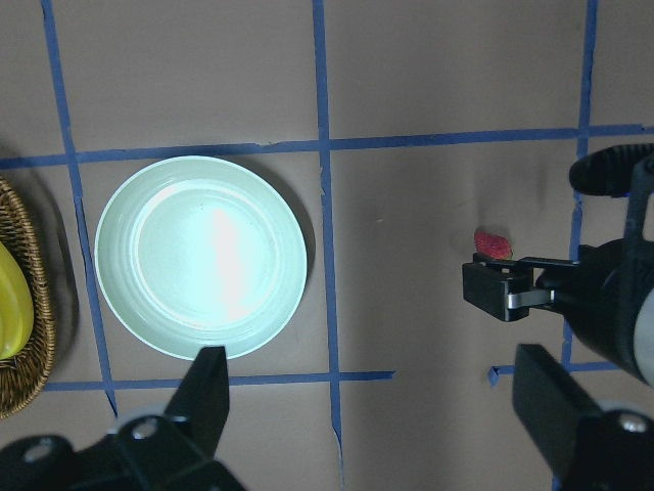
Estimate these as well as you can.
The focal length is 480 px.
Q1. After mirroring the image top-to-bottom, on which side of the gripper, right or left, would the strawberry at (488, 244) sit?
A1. right

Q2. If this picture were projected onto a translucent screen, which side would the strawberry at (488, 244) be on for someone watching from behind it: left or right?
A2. left

